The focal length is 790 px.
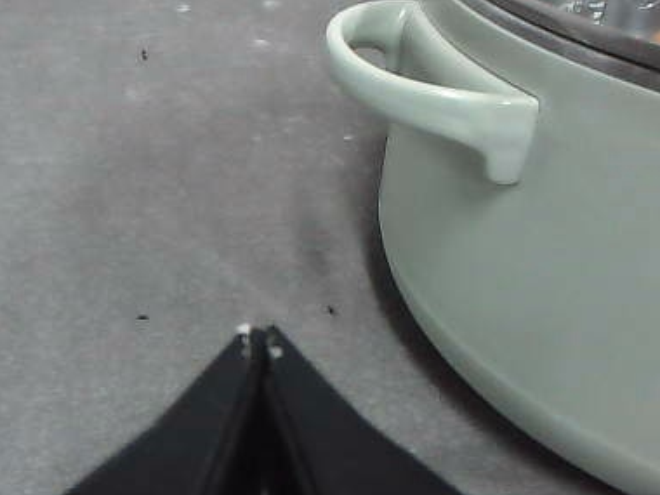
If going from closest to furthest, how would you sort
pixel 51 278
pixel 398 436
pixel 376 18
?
pixel 376 18, pixel 398 436, pixel 51 278

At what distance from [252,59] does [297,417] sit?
0.42 m

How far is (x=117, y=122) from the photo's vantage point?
42.1 centimetres

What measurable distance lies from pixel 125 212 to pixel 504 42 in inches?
8.24

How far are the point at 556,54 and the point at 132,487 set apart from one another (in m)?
0.15

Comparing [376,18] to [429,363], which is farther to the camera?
[429,363]

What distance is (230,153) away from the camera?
400 mm

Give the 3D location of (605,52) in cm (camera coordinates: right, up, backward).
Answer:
(6.1, 4.4, -18.0)

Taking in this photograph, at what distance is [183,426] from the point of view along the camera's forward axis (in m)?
0.10

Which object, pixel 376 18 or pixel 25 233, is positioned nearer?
pixel 376 18

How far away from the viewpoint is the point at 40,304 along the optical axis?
303 mm

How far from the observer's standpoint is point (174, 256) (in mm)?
332

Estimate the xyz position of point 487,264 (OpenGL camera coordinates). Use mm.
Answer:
(44, -5, -228)

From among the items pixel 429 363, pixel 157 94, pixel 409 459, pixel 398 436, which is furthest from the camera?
pixel 157 94

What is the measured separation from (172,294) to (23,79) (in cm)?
22.6

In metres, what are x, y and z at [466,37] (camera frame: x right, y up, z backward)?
(0.037, 0.057, -0.214)

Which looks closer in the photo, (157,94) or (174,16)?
(157,94)

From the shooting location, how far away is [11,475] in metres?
0.24

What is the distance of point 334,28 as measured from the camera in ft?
0.73

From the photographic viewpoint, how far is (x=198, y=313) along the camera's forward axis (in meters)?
0.30

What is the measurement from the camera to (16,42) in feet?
1.65

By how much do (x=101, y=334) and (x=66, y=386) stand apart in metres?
0.03
